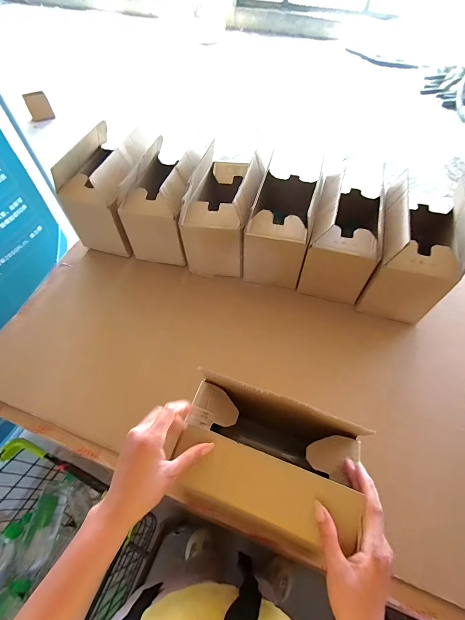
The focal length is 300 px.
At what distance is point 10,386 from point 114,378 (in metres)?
0.20

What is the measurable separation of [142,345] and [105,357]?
80 mm

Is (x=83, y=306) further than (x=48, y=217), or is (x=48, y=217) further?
(x=48, y=217)

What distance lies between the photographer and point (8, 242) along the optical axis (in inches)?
35.29

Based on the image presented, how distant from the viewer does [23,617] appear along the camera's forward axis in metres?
0.28

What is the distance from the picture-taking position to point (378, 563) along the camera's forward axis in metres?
0.30

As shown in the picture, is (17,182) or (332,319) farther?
(17,182)

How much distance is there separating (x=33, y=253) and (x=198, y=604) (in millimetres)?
1018

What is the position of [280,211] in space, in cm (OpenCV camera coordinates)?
(11.1, -22.8, 70.4)

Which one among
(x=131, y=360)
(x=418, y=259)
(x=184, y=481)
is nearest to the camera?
(x=184, y=481)

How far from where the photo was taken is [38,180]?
0.91 m

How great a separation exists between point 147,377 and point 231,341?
213mm

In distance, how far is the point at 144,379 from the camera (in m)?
0.66

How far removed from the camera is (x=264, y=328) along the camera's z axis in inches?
29.54

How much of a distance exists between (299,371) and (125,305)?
443 millimetres

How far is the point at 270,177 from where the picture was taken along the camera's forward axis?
0.69m

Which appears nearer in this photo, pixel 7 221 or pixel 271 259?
pixel 271 259

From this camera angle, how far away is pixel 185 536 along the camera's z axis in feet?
3.49

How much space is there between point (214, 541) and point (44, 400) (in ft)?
2.75

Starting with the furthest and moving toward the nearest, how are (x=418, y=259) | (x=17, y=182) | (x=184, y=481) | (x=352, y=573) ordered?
1. (x=17, y=182)
2. (x=418, y=259)
3. (x=184, y=481)
4. (x=352, y=573)

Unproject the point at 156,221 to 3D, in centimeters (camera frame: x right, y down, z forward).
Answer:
(-17.3, -20.1, 69.1)

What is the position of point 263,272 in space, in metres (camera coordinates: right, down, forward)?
(0.075, -0.090, 0.729)

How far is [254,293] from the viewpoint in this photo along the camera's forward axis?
745 mm
